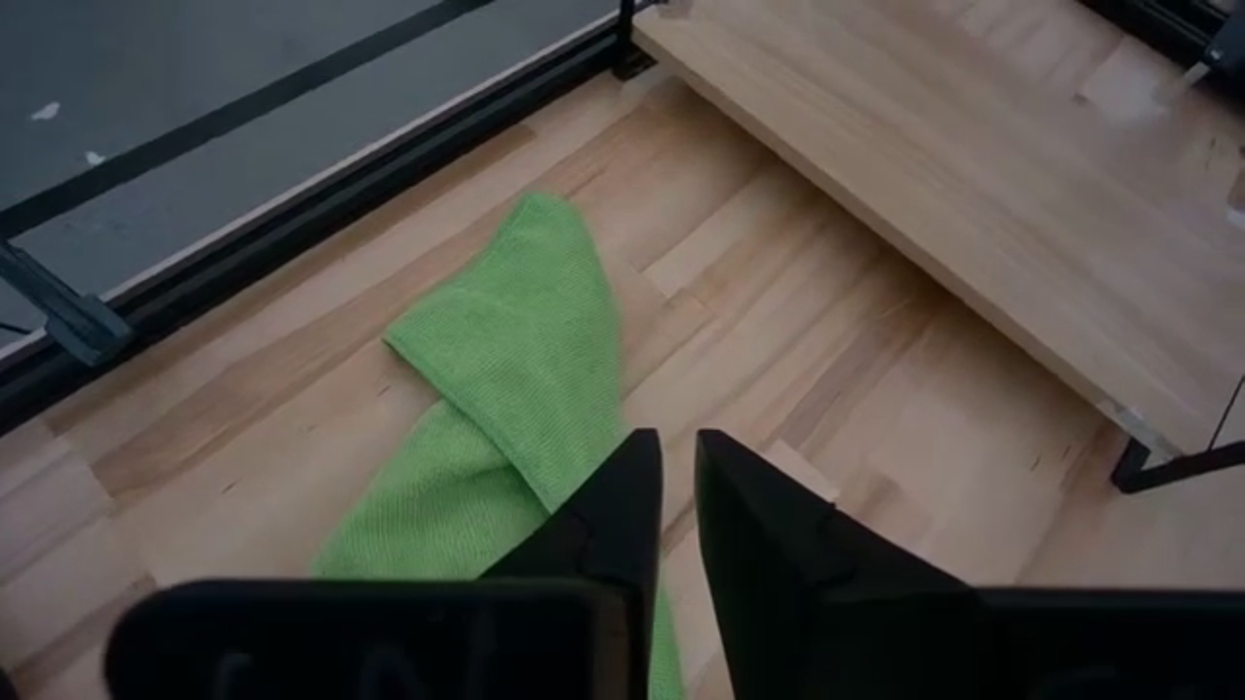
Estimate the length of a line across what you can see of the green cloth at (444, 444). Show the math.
Real size ≈ 18.8 cm
Endpoints: (317, 569), (607, 287)
Size in the image = √((607 - 317)² + (569 - 287)²) = 405 px
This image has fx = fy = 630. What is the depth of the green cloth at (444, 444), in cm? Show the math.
Distance = focal length × real size / size in the image = 630 × 18.8 / 405 = 29.2 cm
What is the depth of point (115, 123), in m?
1.34
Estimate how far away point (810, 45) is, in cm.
41.9
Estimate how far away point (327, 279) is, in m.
0.34
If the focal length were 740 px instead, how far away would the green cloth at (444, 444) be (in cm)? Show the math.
Distance = focal length × real size / size in the image = 740 × 18.8 / 405 = 34.4 cm
